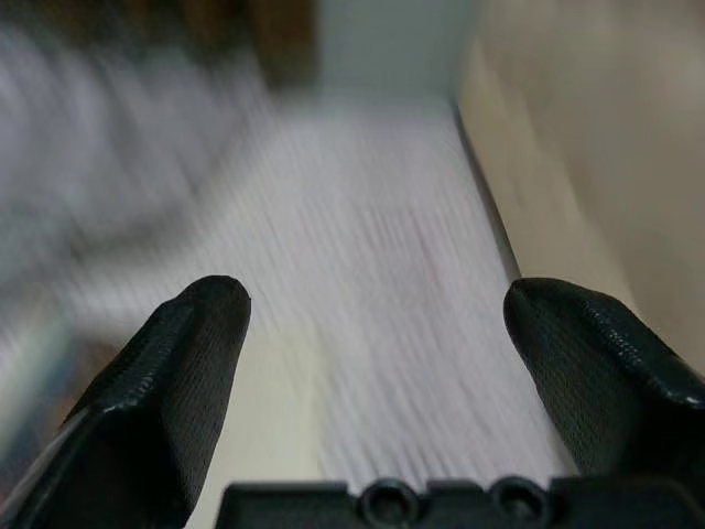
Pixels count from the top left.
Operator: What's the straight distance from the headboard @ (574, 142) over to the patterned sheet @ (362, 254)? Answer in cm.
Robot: About 27.0 centimeters
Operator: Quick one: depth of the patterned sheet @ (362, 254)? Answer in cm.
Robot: About 57.5 centimeters
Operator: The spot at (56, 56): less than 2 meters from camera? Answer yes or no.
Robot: Yes
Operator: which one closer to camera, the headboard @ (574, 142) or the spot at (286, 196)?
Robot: The headboard @ (574, 142)
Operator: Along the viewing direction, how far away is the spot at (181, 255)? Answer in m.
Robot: About 0.557 meters
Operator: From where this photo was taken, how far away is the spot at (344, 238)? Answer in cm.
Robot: About 60.0 centimeters
